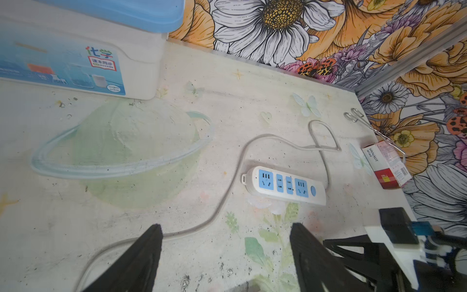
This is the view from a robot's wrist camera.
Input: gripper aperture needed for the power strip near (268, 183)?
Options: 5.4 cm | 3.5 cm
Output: 5.4 cm
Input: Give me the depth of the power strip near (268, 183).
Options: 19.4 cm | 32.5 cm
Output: 32.5 cm
